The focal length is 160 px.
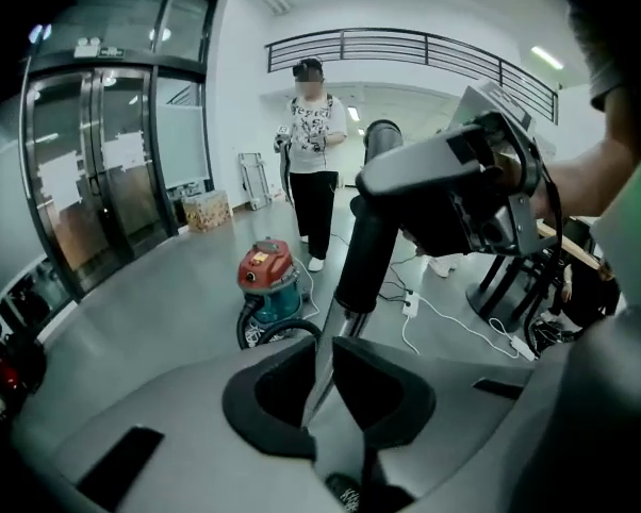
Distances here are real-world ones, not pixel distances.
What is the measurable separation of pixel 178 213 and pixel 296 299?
2636mm

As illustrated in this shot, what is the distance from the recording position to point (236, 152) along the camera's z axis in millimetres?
2537

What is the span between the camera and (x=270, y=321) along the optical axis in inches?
32.03

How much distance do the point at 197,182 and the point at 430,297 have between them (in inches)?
146.37

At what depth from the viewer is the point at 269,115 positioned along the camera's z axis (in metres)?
2.977

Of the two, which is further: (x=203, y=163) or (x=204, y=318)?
(x=203, y=163)

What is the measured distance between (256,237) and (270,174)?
248.7cm

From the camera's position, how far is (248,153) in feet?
9.011

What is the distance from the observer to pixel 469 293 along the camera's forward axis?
1.075 metres

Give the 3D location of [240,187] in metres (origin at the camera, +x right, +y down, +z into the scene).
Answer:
(-1.587, -1.357, 2.869)

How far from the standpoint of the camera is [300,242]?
1871mm

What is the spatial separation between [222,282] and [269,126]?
3808mm

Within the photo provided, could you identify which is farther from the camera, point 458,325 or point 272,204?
point 272,204

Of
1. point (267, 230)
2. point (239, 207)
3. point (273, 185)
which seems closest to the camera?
point (267, 230)

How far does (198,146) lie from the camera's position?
2.063m

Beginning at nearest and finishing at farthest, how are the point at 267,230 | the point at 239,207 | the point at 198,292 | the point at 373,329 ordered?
the point at 373,329 → the point at 198,292 → the point at 267,230 → the point at 239,207

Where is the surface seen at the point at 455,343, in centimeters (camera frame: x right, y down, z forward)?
(81.2, 52.6, 72.4)

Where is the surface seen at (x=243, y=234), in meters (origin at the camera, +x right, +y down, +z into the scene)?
(-1.045, -0.298, 2.061)

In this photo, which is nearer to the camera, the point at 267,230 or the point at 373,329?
the point at 373,329

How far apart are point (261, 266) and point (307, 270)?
731mm

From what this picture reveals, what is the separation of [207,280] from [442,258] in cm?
213.9

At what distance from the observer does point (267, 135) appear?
3.157m

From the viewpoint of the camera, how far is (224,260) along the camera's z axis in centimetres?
151.7
